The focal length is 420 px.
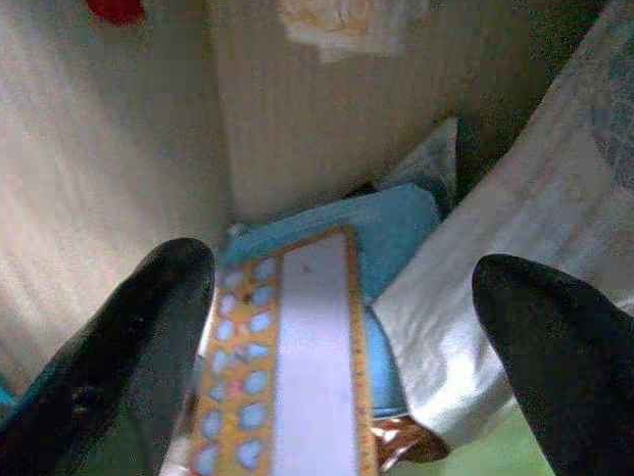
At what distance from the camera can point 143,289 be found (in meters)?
0.07

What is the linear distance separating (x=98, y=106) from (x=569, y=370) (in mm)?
335

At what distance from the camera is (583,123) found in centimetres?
29.1

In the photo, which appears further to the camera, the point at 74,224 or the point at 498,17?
the point at 498,17

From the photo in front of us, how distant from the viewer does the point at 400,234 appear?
45.1 centimetres

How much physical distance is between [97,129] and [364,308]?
294mm

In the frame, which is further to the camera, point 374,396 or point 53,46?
point 374,396

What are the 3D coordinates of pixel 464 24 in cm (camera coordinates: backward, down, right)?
(-40.8, -21.0, 14.4)

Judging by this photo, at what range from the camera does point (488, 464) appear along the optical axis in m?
0.28

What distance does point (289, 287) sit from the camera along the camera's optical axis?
1.600 feet

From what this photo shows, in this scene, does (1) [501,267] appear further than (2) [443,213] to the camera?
No

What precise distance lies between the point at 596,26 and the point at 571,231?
0.485 ft

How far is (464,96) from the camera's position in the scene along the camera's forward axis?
1.460ft

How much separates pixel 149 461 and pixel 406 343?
0.35 meters

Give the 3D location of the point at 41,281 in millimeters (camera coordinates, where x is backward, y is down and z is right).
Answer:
(-275, 29, -182)

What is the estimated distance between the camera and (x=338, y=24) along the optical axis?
25.7 centimetres

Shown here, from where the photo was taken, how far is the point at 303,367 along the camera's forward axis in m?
0.42

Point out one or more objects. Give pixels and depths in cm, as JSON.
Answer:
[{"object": "flat box", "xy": [295, 373], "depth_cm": 42.3}]
